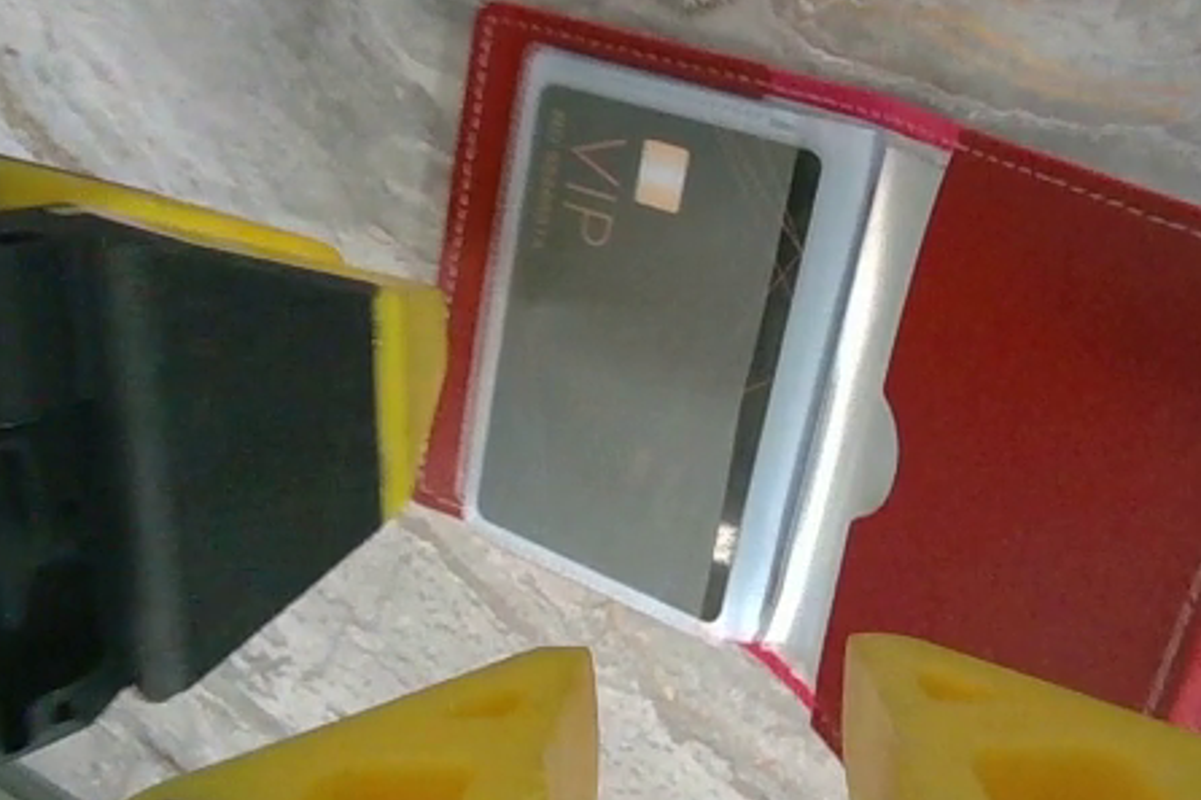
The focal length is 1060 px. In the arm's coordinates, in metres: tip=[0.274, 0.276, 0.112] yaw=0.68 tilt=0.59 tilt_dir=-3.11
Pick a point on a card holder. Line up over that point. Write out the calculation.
Card holder: pixel (1116, 351)
Where the gripper would land: (953, 475)
Offset right in the picture: about 0.023 m
Offset up in the picture: about 0.020 m
Picture right, in the arm's axes = (cos(yaw), sin(yaw)) = (cos(0.68), sin(0.68)) = (0.778, 0.629)
Picture up, in the arm's axes = (-sin(yaw), cos(yaw)) = (-0.629, 0.778)
Move = offset right * picture right + offset up * picture up = 0.023 * (0.778, 0.629) + 0.020 * (-0.629, 0.778) = (0.005, 0.030) m
Goal = tip + move = (0.274, 0.276) + (0.005, 0.030) = (0.279, 0.306) m
Distance to move = sqrt(0.005^2 + 0.030^2) = 0.030 m
Lined up already (within 0.02 m)? 0.030 >= 0.02, so no
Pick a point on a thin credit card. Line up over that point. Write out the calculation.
Thin credit card: pixel (661, 238)
Where the gripper would land: (953, 475)
Offset right in the picture: about -0.050 m
Offset up in the picture: about 0.035 m
Picture right, in the arm's axes = (cos(yaw), sin(yaw)) = (cos(0.68), sin(0.68)) = (0.778, 0.629)
Picture up, in the arm's axes = (-sin(yaw), cos(yaw)) = (-0.629, 0.778)
Move = offset right * picture right + offset up * picture up = -0.050 * (0.778, 0.629) + 0.035 * (-0.629, 0.778) = (-0.061, -0.004) m
Goal = tip + move = (0.274, 0.276) + (-0.061, -0.004) = (0.213, 0.272) m
Distance to move = sqrt((-0.061)^2 + (-0.004)^2) = 0.061 m
Lined up already (within 0.02 m)? 0.061 >= 0.02, so no
